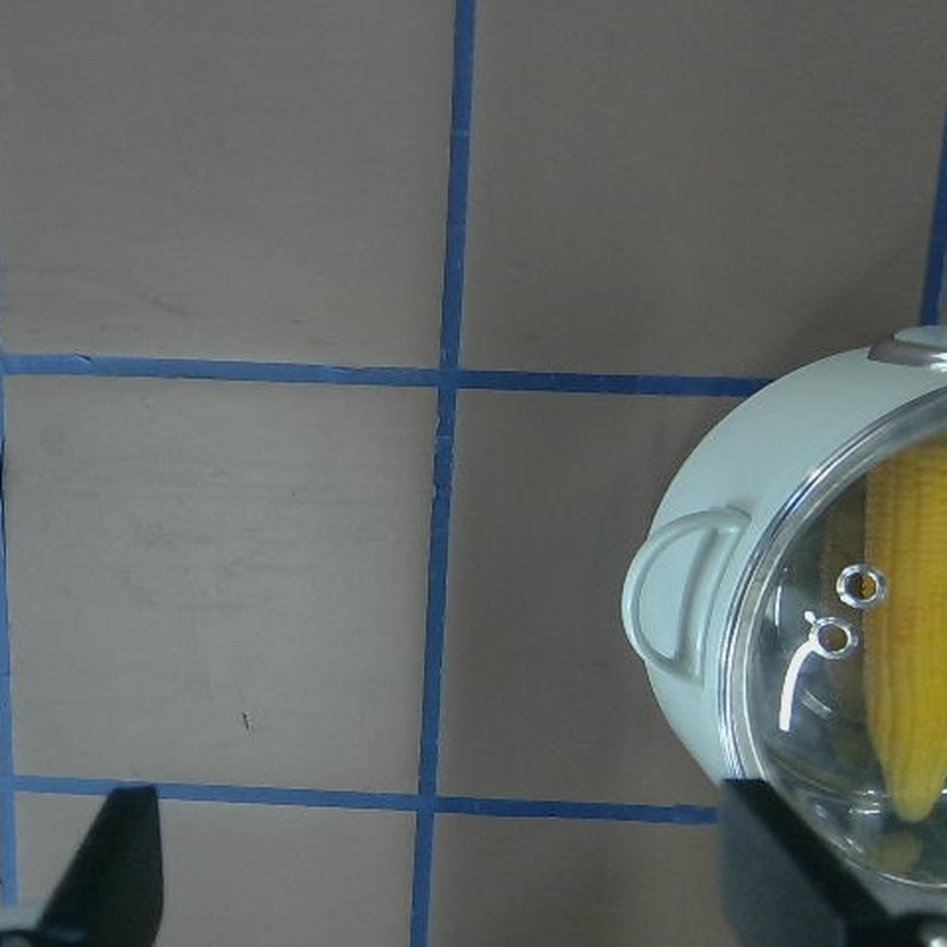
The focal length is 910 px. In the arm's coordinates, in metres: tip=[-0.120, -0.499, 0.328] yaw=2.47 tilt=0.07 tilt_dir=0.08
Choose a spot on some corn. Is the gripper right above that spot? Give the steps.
Corn: pixel (928, 494)
Going straight down, the gripper lands at: (413, 492)
Error right in the image ≈ 0.214 m
Error up in the image ≈ 0.014 m
Image right, in the arm's axes = (cos(yaw), sin(yaw)) = (cos(2.47), sin(2.47)) = (-0.783, 0.622)
Image up, in the arm's axes = (-sin(yaw), cos(yaw)) = (-0.622, -0.783)
Move = error right × image right + error up × image up = 0.214 × (-0.783, 0.622) + 0.014 × (-0.622, -0.783) = (-0.176, 0.122) m
New position = tip + move = (-0.120, -0.499) + (-0.176, 0.122) = (-0.296, -0.377) m
Distance to move = √((-0.176)² + 0.122²) = 0.214 m
Lined up (within 0.02 m)? 0.214 ≥ 0.02, so no
